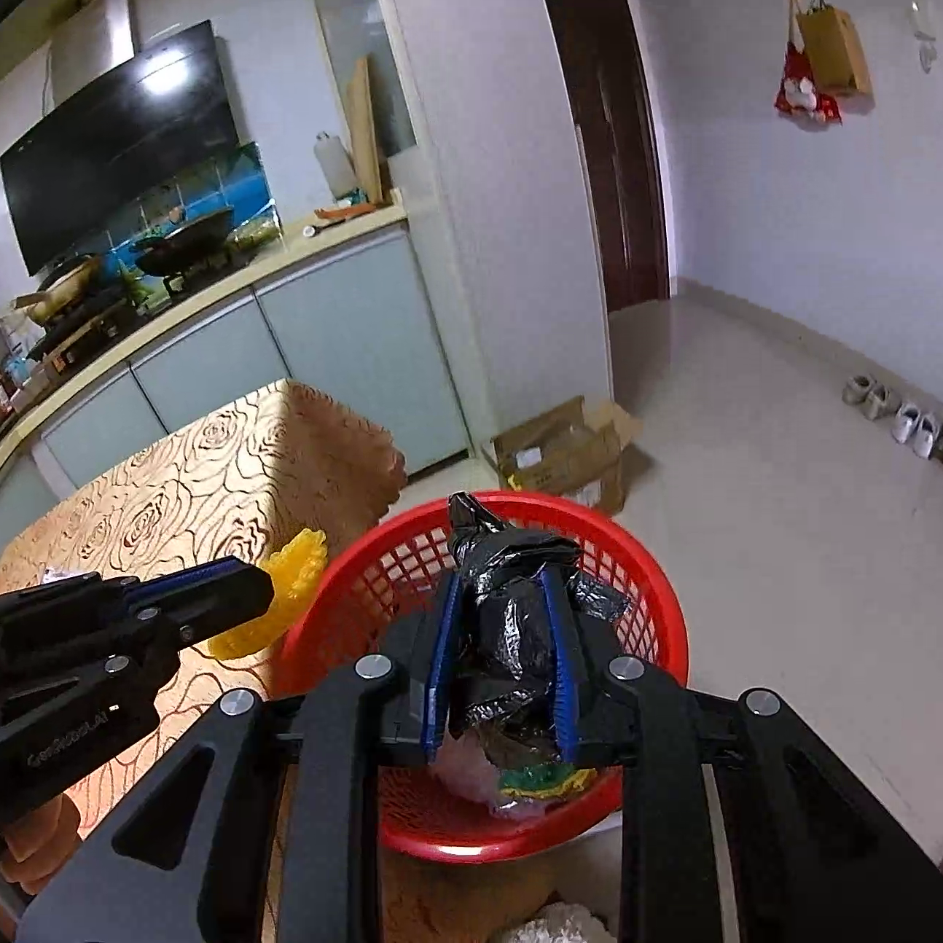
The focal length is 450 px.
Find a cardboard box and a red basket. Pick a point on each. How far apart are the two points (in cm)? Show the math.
Cardboard box: pixel (567, 451), depth ≈ 97.4 cm
Red basket: pixel (393, 566), depth ≈ 27.7 cm
Gap in the image plane ≈ 24.0 cm
Depth gap = 97.4 − 27.7 = 69.7 cm
Straight-line distance = √(gap in the image plane² + depth gap²) = √(24.0² + 69.7²) = 73.7 cm
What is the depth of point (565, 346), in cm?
97.6
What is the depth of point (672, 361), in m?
1.607
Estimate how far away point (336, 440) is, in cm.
55.2
